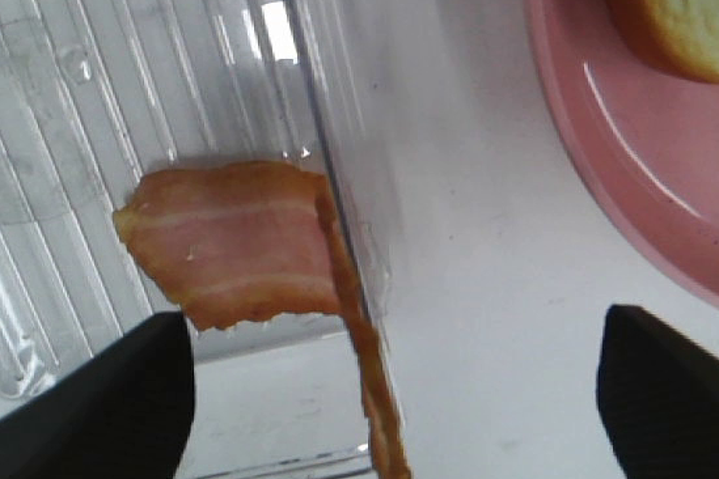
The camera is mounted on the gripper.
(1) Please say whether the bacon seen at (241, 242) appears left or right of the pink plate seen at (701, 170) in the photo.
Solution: left
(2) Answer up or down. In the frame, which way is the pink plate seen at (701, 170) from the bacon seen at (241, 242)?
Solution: up
